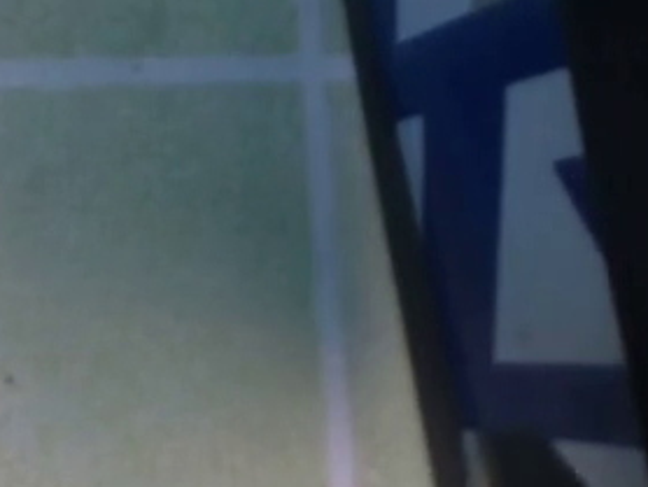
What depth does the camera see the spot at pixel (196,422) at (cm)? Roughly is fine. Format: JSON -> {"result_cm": 14}
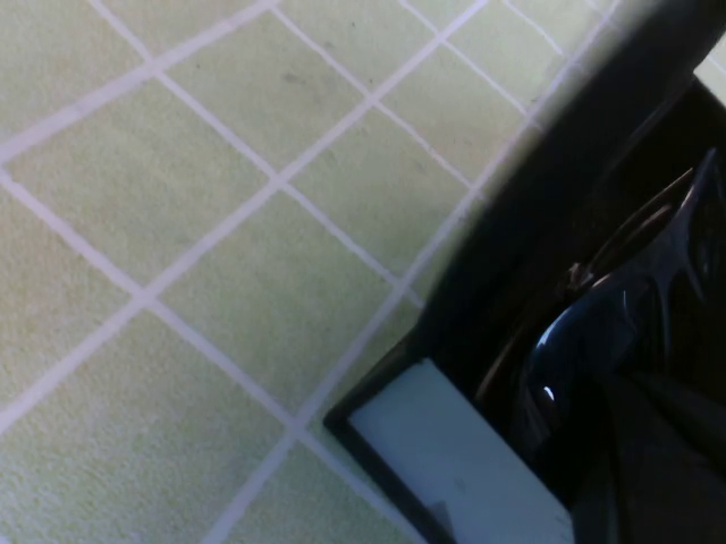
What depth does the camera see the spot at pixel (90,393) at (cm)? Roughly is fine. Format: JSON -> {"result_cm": 12}
